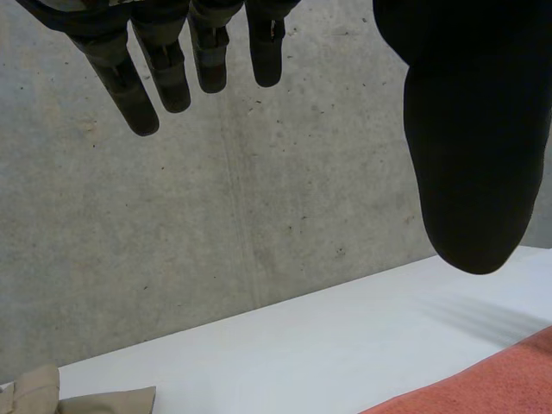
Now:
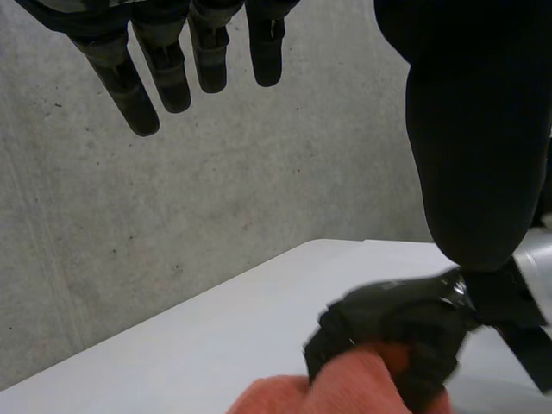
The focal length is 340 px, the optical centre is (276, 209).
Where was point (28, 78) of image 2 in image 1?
[240, 80]
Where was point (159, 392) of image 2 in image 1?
[331, 348]
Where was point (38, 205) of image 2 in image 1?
[239, 183]
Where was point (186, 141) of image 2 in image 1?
[357, 133]
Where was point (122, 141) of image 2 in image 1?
[304, 132]
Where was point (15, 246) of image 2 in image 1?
[222, 213]
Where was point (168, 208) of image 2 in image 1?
[337, 194]
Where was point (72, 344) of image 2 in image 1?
[253, 301]
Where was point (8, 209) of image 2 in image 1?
[219, 184]
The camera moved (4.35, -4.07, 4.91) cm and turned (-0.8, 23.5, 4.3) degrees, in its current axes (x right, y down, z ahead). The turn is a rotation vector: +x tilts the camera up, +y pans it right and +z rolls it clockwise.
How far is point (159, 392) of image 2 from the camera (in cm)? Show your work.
Match in image 1: (331, 348)
Lens distortion: small
Without the rotation = (331, 348) rotated by (0.8, -23.5, -4.3) degrees = (200, 345)
Parallax in y = 345 - 392 = -47 px
Pixels from centre = 345 - 209 = 136 px
Depth = (focal length * move down - pixels from centre * move ahead) / parallax = (340 * (-4.07) - 136 * 4.91) / (-47) = (-1383.8 - 667.76) / (-47) = -2051.56 / (-47) = 43.7 cm
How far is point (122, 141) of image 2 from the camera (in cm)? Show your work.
Match in image 1: (304, 132)
Lens distortion: small
Without the rotation = (304, 132) rotated by (0.8, -23.5, -4.3) degrees = (154, 126)
Parallax in x = 154 - 122 = 32 px
Pixels from centre = 154 - 276 = -122 px
Depth = (focal length * move right - pixels from centre * move ahead) / parallax = (340 * 4.35 - (-122) * 4.91) / 32 = (1479 - (-599.02)) / 32 = 2078.02 / 32 = 64.9 cm
